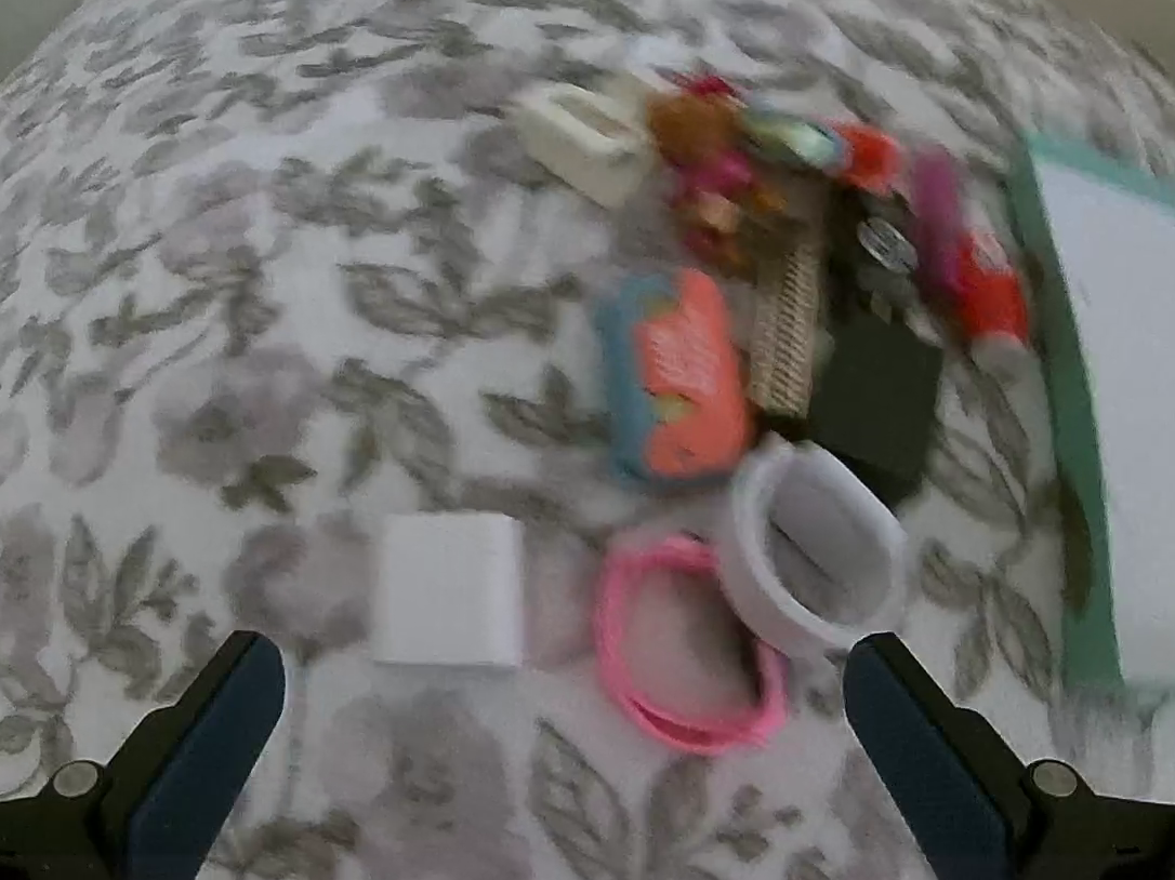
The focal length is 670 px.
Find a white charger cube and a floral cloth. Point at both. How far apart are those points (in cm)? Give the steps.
White charger cube: pixel (445, 604), depth ≈ 17.2 cm
Floral cloth: pixel (240, 282), depth ≈ 25.8 cm
Gap across the image ≈ 15.6 cm
Depth gap = 25.8 - 17.2 = 8.6 cm
Distance = sqrt(gap across the image^2 + depth gap^2) = sqrt(15.6^2 + 8.6^2) = 17.8 cm
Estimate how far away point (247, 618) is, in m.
0.200
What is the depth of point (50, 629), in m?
0.204
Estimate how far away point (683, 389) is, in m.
0.197
